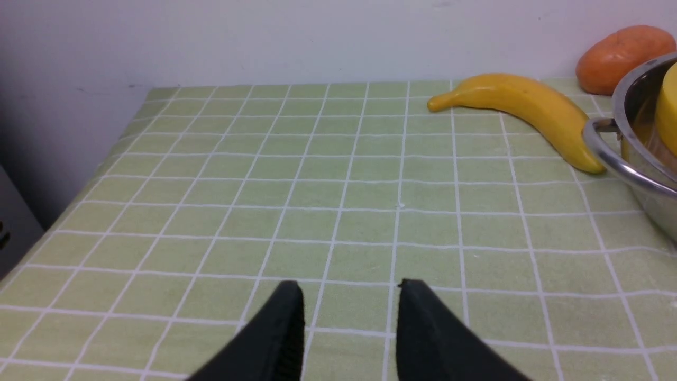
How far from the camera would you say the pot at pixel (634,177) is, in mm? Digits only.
273
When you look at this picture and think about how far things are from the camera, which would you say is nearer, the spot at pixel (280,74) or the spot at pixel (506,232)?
spot at pixel (506,232)
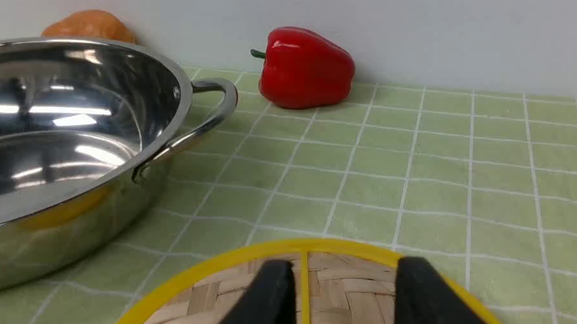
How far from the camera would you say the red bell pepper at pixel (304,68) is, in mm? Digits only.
507
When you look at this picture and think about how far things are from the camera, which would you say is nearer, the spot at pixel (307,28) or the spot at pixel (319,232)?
spot at pixel (319,232)
